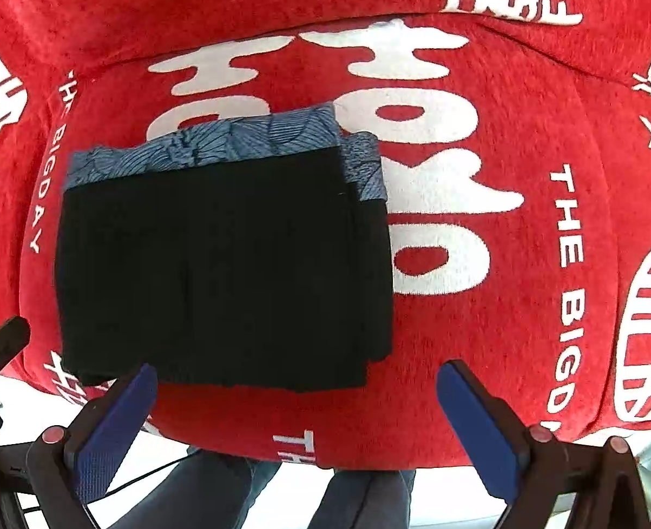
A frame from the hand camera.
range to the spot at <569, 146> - 25.7 cm.
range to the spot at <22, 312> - 32.8 cm.
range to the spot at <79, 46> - 27.7 cm.
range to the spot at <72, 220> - 21.8 cm.
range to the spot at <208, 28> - 28.5 cm.
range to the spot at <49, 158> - 33.4 cm.
